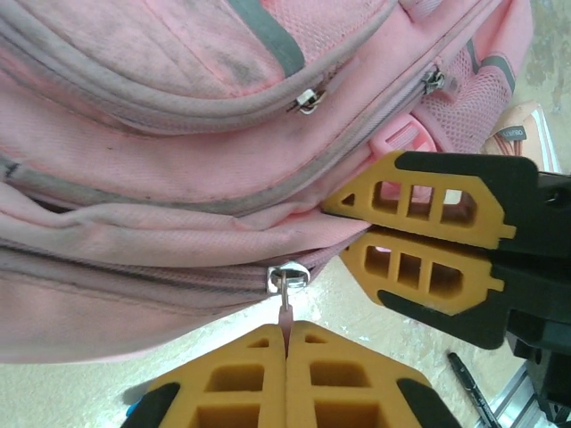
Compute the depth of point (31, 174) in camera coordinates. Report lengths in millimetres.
75 mm.
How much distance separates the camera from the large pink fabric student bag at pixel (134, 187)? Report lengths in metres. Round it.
0.09 m.
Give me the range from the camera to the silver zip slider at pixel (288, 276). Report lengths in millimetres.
99 mm.
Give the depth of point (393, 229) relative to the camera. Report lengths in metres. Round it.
0.12 m.
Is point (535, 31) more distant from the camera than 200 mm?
Yep.
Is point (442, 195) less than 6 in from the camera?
Yep.
